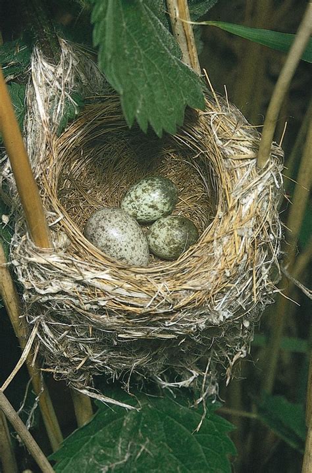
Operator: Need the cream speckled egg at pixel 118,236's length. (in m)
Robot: 0.025
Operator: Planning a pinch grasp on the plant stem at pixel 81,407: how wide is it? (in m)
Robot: 0.006
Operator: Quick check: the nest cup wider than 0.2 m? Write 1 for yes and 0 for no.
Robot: 0
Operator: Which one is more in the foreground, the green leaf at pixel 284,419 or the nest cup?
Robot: nest cup
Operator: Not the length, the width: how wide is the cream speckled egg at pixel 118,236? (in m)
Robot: 0.015
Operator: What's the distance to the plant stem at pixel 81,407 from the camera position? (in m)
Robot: 0.273
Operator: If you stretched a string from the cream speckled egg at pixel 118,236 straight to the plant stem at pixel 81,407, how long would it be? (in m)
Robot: 0.058
